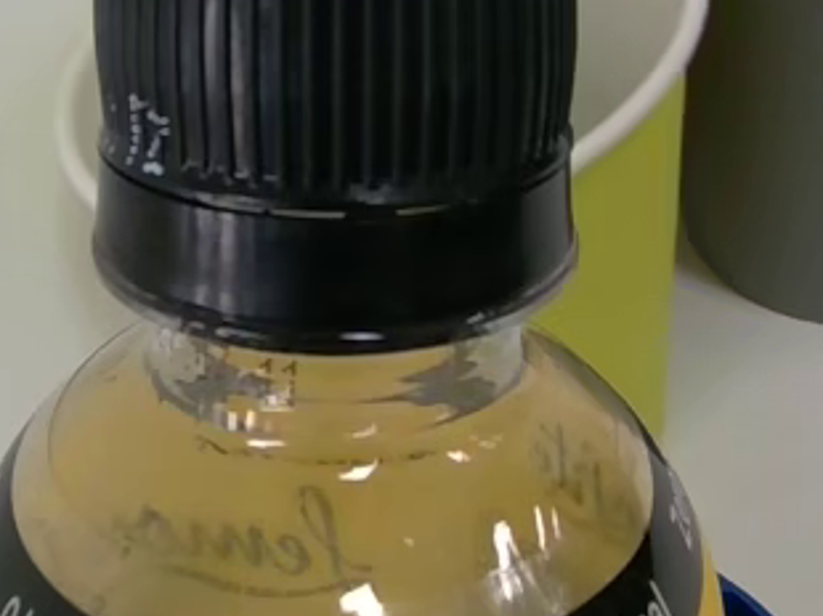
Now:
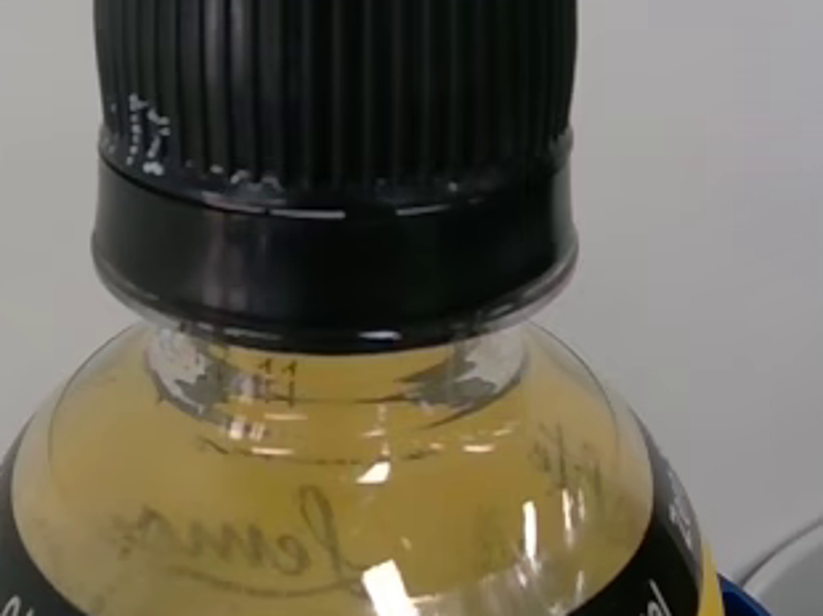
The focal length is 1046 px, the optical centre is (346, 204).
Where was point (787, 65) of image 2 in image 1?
out of view
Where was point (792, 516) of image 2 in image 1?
out of view
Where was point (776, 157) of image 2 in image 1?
out of view
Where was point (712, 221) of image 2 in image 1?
out of view
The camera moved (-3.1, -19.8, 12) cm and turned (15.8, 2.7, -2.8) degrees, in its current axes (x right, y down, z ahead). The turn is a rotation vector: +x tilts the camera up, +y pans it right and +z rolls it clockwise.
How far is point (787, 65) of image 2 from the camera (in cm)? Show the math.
Match in image 1: out of view, so can't triangulate
Depth by eye: about 30.5 cm
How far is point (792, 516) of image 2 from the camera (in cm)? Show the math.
Match in image 1: out of view, so can't triangulate
Depth by eye: about 36.8 cm
